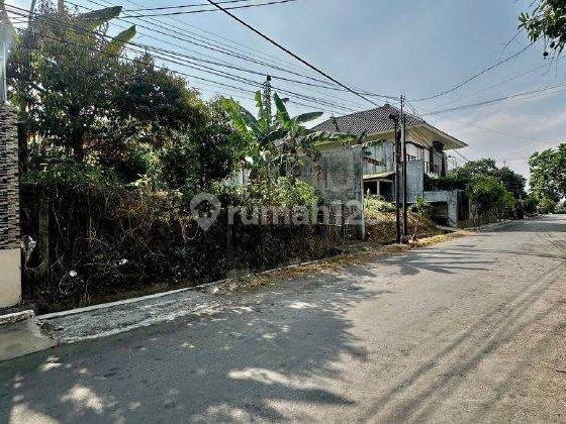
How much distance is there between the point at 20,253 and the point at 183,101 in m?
5.60

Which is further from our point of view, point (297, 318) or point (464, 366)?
point (297, 318)

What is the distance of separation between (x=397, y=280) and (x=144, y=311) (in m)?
5.42

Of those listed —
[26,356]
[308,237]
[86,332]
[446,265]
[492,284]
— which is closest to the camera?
[26,356]

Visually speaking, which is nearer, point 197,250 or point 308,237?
point 197,250

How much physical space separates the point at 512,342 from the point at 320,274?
523 cm

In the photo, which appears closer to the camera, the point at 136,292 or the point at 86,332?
the point at 86,332

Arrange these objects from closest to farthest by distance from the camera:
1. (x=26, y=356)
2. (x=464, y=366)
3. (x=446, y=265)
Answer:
(x=464, y=366) < (x=26, y=356) < (x=446, y=265)

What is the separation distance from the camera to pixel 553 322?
4.61 m

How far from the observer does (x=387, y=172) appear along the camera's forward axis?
26.1 m

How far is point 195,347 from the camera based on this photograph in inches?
163

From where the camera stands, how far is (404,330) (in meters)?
4.45

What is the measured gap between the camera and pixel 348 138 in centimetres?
1420

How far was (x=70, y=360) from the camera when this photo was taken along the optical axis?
3.88m

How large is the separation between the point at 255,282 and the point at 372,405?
211 inches

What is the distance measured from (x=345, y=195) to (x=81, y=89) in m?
10.4

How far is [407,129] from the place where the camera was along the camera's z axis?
26157mm

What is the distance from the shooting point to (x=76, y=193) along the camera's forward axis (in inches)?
249

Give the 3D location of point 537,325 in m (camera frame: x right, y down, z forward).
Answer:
(3.47, 1.55, 4.51)

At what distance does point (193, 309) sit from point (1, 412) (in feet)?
10.3

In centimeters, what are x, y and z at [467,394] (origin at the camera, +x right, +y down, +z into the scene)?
(159, 157, 286)

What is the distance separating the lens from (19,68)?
27.0 ft

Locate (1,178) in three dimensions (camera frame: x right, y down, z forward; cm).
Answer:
(-474, -57, 566)
